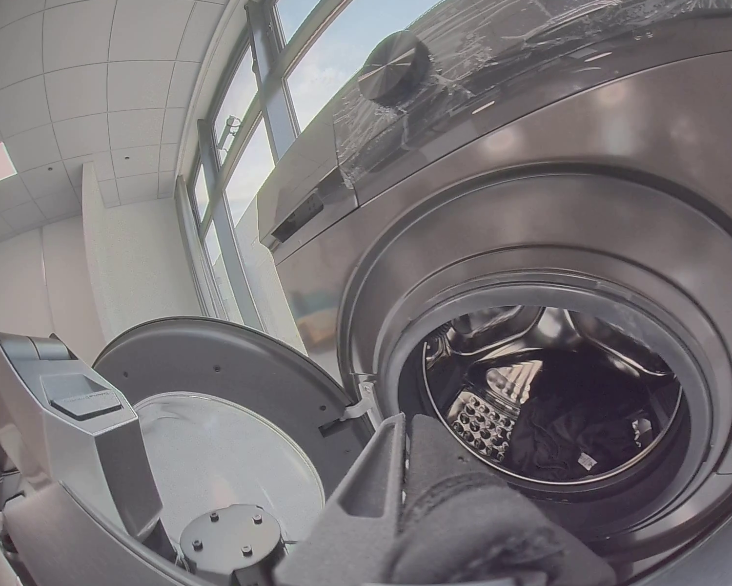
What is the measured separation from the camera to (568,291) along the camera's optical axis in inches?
5.01

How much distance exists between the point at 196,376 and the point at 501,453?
422mm

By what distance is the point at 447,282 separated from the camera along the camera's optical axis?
0.194m

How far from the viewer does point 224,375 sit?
0.268 metres

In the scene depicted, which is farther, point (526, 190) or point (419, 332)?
point (419, 332)

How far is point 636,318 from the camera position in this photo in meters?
0.100

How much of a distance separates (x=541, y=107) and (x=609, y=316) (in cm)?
13.4

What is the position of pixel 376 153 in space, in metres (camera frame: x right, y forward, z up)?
(0.006, 0.188, 0.112)

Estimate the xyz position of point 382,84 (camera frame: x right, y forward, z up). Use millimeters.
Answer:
(8, 162, 161)

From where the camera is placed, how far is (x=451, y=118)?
13.9 centimetres

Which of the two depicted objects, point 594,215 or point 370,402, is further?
point 370,402

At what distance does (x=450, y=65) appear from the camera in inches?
4.92

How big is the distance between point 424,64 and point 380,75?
1.56 inches

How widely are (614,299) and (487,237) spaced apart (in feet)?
0.304

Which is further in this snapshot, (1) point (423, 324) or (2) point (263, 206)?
(2) point (263, 206)

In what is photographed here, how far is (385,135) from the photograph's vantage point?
0.576ft

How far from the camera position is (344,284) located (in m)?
0.277

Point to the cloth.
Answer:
[482, 527]
